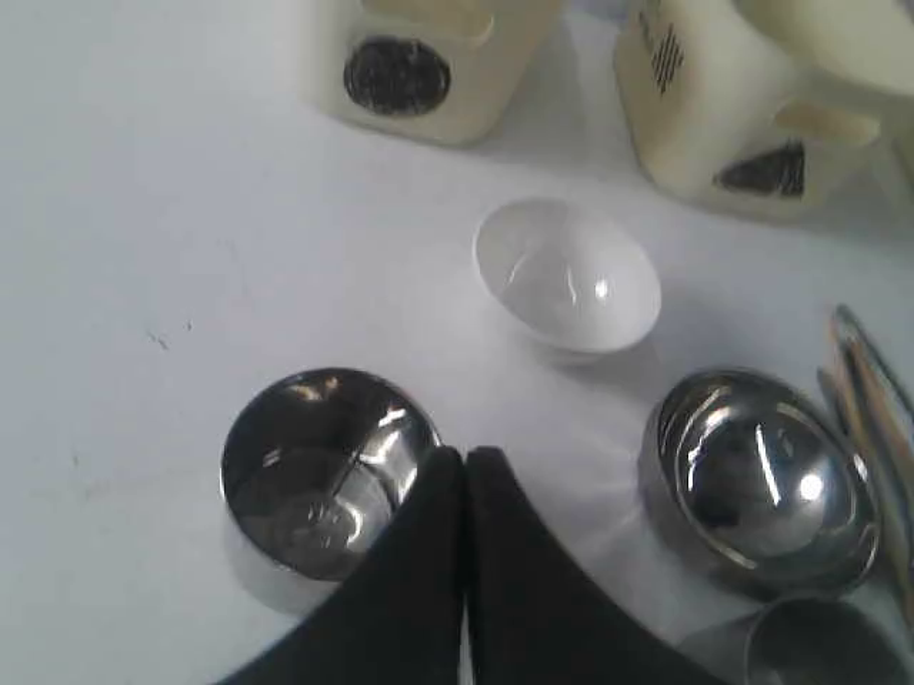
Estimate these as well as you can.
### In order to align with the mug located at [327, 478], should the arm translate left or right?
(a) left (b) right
a

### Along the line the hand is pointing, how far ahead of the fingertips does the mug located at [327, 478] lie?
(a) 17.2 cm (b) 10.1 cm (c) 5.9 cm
a

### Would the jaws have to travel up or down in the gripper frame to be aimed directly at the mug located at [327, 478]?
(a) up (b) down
b

